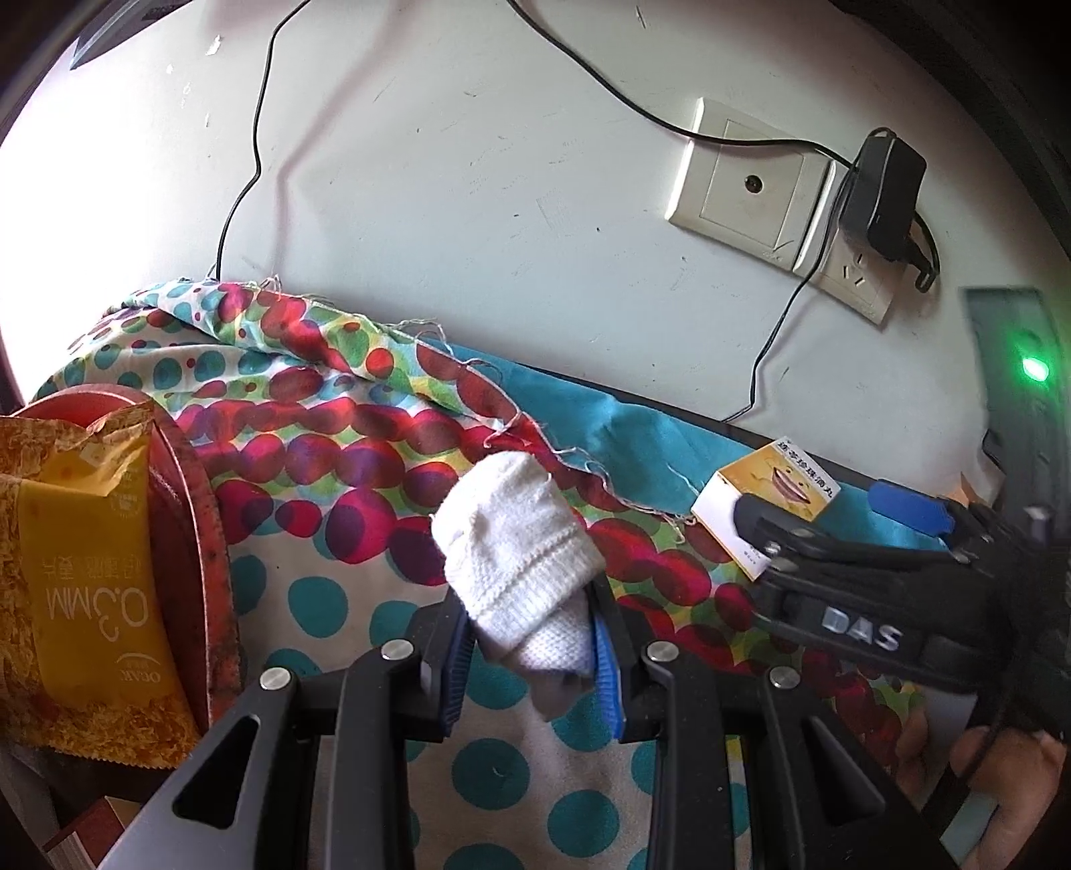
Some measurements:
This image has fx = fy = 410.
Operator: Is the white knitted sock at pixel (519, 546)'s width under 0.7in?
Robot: No
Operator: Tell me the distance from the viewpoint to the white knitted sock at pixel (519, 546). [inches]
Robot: 3.7in, roughly.
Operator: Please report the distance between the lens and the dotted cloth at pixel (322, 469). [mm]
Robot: About 169mm from the camera.
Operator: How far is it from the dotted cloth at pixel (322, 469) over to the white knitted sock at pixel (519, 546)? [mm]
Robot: approx 119mm
